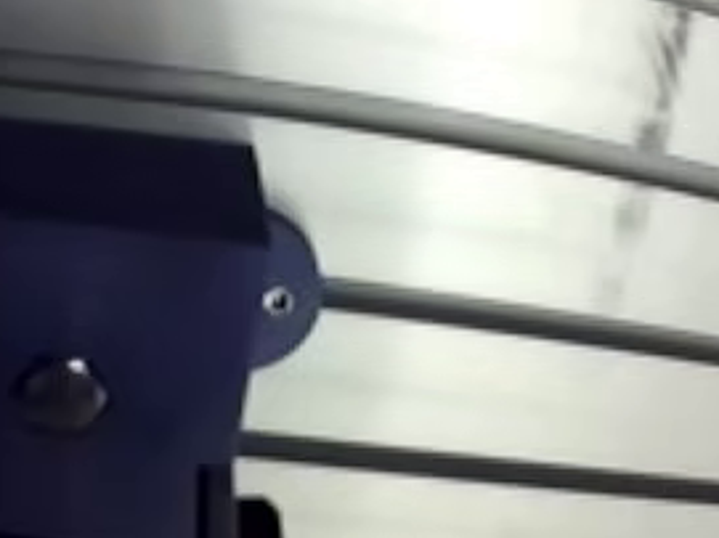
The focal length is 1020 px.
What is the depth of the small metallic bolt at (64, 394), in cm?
20.4
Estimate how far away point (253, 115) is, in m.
0.25
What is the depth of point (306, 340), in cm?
27.6
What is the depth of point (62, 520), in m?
0.22
